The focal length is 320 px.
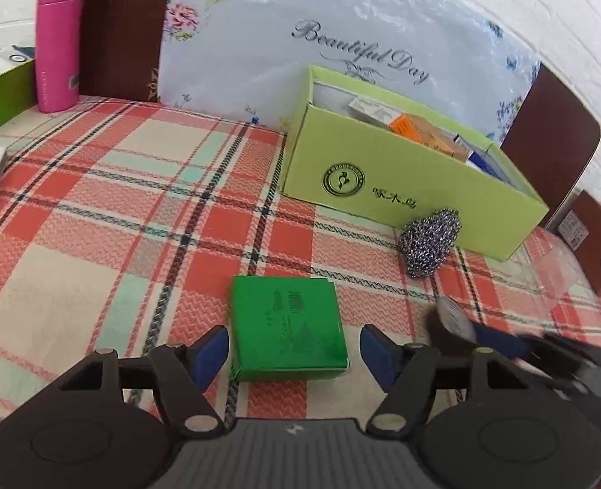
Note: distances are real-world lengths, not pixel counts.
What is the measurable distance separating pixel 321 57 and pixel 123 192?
0.864 ft

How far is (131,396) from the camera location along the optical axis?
12.8 cm

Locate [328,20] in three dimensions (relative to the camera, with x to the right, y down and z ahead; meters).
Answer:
(0.033, -0.253, 0.295)

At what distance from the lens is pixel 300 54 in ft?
1.063

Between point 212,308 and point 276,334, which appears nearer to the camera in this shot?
point 276,334

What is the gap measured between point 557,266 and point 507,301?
0.220 feet

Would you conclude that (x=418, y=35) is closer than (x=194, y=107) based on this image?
Yes

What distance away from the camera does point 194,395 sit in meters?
0.071

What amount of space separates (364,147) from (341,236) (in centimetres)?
7.5

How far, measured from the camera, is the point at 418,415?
61 mm

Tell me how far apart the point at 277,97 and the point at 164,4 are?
0.192 metres

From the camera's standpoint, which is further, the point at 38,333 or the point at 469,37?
the point at 469,37

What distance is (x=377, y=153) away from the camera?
9.49 inches

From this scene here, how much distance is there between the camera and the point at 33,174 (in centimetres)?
20.4

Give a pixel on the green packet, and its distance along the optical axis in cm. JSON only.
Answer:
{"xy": [289, 334], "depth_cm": 16.5}

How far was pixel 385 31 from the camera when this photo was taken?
299mm

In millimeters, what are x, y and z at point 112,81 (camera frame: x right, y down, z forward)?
(-253, -223, 335)

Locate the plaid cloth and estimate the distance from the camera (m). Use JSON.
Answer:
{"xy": [84, 220], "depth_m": 0.193}

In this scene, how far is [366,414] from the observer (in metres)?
0.163
